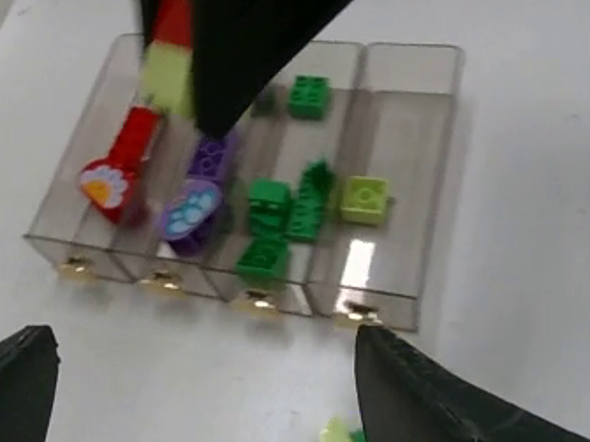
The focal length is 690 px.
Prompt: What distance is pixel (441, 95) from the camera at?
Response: approximately 25 inches

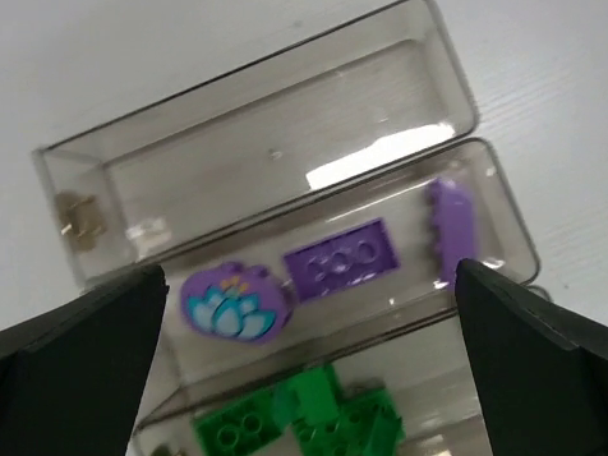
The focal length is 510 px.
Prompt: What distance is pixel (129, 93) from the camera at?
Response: approximately 13 inches

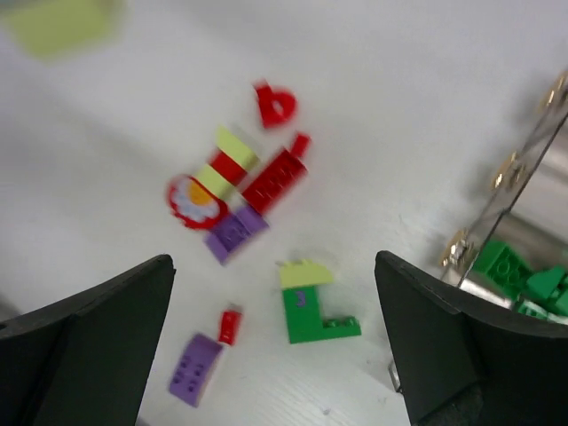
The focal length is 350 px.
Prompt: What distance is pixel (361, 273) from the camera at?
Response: approximately 13 inches

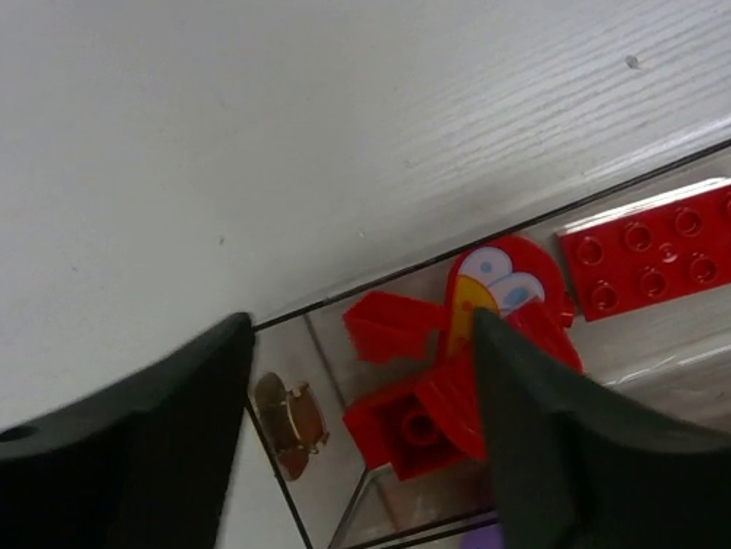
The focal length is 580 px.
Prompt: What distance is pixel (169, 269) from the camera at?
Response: approximately 10 inches

